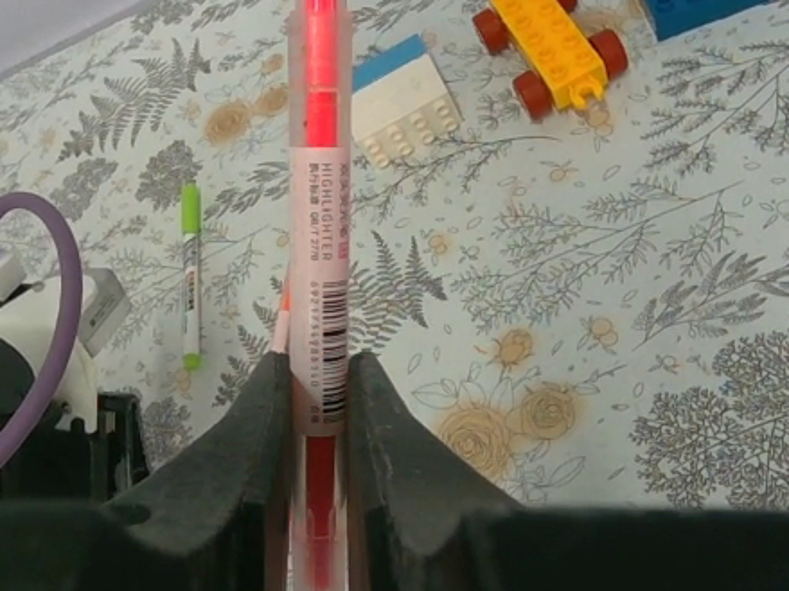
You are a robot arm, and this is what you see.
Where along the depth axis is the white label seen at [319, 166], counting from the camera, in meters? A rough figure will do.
That's 0.12 m.

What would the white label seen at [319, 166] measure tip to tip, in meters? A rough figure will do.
My estimate is 0.05 m.

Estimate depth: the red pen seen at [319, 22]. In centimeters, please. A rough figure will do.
The depth is 12 cm.

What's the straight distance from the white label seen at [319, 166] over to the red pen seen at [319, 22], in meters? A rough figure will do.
roughly 0.02 m

